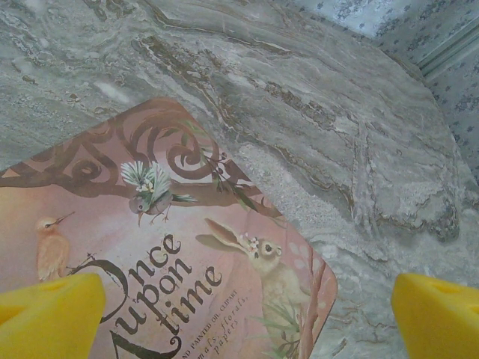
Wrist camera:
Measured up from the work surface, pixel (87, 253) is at 85 mm.
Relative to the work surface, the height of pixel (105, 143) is 85 mm.
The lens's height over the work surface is 239 mm.
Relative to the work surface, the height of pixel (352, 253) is 0 mm.
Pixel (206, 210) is 86 mm above the work surface.
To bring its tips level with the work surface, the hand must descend 152 mm.
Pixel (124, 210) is 85 mm above the work surface.
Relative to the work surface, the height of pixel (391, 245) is 0 mm.
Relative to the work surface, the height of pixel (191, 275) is 85 mm.
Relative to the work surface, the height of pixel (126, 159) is 86 mm.
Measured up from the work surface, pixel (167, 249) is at 85 mm.
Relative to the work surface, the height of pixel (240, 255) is 86 mm.
